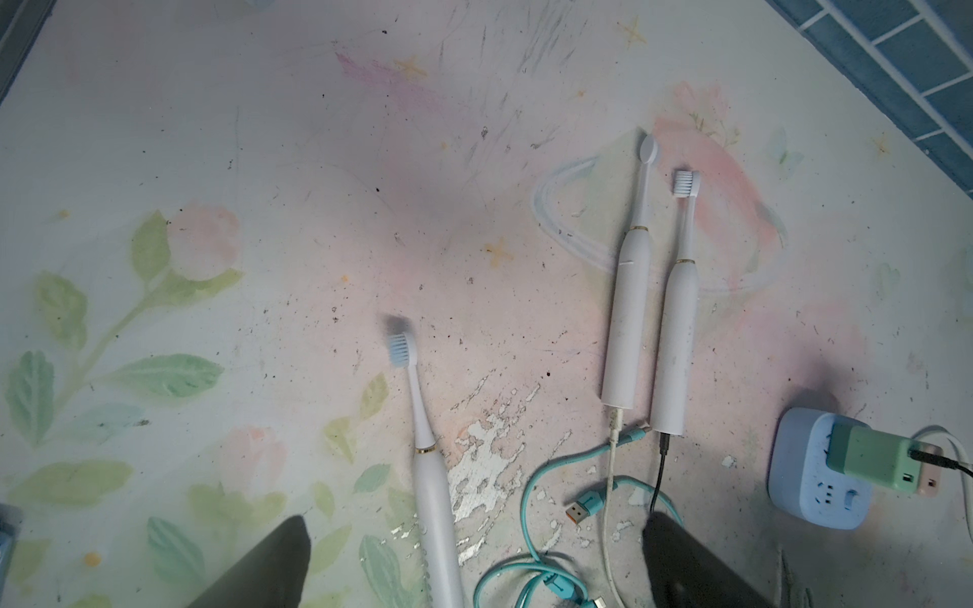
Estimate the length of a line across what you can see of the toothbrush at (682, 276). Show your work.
Real span ≈ 21.3 cm
Edge pixels: (666, 435), (693, 171)
Span in the image = √((693 − 666)² + (435 − 171)²) = 265 px
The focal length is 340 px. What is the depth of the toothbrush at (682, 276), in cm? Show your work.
Depth = focal length × real span / span in the image = 340 × 21.3 / 265 = 27.3 cm
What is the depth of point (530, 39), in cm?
26.7
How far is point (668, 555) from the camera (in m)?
0.079
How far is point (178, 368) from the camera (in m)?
0.209
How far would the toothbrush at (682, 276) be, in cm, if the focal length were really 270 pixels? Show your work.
Depth = focal length × real span / span in the image = 270 × 21.3 / 265 = 21.7 cm
